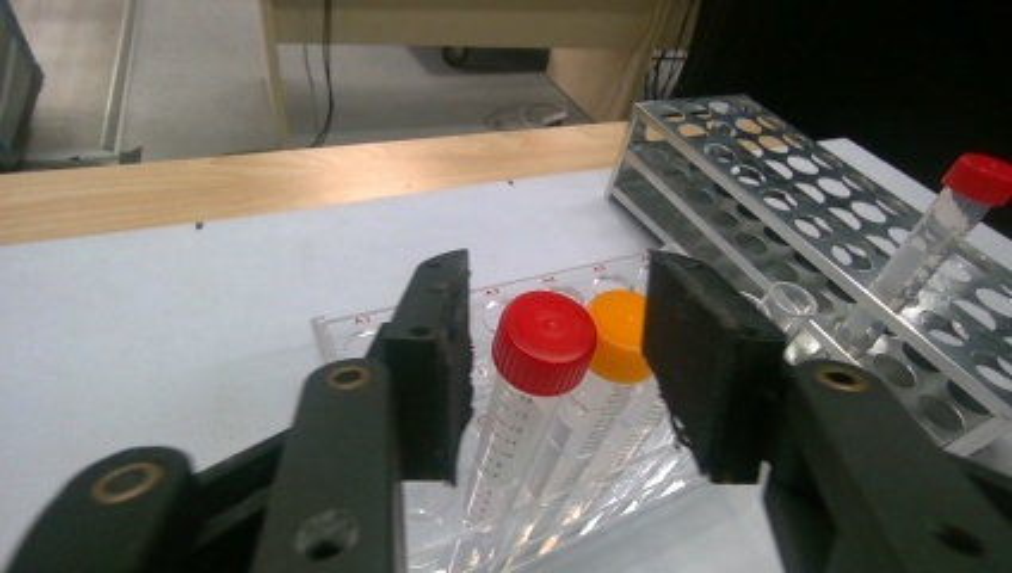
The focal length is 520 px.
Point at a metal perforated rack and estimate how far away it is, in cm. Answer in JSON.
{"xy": [743, 194], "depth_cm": 27.2}
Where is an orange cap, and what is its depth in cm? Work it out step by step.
Position in the image: (616, 306)
Edges: (616, 292), (619, 380)
Size in pixels = √((619 − 616)² + (380 − 292)²) = 88 px
Physical size ≈ 2.1 cm
Depth = focal length × physical size ÷ size in pixels = 520 × 2.1 ÷ 88 = 12.4 cm
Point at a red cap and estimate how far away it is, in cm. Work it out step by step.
Position in the image: (545, 333)
Edges: (527, 392), (560, 295)
Size in pixels = √((560 − 527)² + (392 − 295)²) = 102 px
Physical size ≈ 2.2 cm
Depth = focal length × physical size ÷ size in pixels = 520 × 2.2 ÷ 102 = 11.2 cm
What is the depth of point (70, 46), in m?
1.811
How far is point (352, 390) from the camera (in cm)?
7.0
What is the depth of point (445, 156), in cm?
42.4
